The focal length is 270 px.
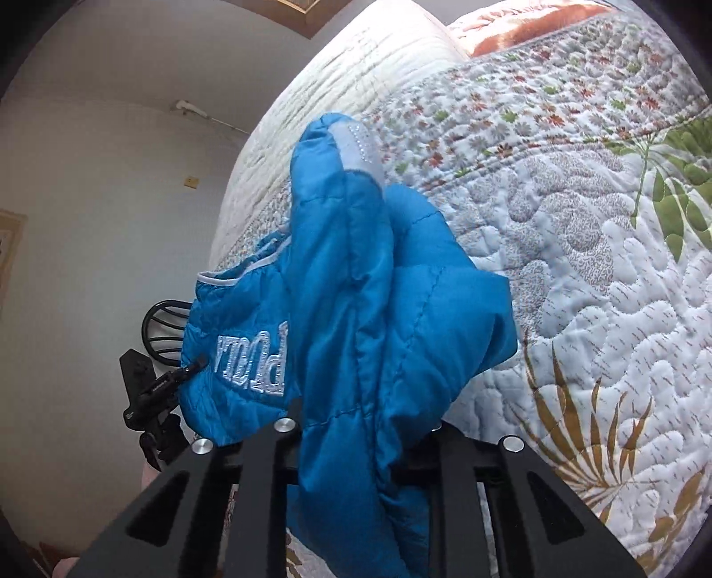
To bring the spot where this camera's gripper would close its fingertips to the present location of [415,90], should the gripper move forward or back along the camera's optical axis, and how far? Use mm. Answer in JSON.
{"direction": "forward", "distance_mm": 76}

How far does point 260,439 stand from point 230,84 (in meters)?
1.92

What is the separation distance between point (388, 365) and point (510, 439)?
1.84 inches

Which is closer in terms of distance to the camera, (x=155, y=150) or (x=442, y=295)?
(x=442, y=295)

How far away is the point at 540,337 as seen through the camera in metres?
0.11

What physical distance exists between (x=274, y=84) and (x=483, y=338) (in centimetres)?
184.5

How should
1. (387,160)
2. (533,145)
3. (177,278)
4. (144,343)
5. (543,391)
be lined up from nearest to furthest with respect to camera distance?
(543,391) < (533,145) < (387,160) < (144,343) < (177,278)

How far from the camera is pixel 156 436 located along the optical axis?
0.28m

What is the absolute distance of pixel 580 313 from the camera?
0.311 ft

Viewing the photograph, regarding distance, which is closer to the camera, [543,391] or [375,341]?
[375,341]

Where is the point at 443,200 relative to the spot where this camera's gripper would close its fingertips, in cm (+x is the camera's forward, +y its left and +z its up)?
(3.9, -5.8, 10.5)

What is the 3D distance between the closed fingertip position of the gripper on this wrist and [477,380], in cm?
6.3

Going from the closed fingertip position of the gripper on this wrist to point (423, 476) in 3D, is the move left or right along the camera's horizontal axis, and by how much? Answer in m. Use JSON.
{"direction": "right", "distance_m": 0.019}

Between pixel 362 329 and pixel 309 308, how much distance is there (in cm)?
1.6

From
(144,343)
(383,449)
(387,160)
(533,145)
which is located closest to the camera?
(383,449)

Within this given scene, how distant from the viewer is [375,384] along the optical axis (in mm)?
75

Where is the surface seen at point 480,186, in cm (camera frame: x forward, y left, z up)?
(14.8, -7.8, 7.3)

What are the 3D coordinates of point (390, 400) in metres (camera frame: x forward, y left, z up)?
(0.070, -0.009, -0.026)

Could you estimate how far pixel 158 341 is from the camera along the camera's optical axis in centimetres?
110.9

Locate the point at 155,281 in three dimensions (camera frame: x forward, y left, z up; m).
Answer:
(1.157, 1.060, 0.113)

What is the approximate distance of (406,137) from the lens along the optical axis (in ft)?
0.67

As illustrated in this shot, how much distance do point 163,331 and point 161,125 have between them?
1.42 meters

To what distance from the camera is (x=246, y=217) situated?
1.836ft

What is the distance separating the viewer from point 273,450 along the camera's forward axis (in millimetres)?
69

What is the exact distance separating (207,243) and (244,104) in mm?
958

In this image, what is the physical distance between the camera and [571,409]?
0.286 feet
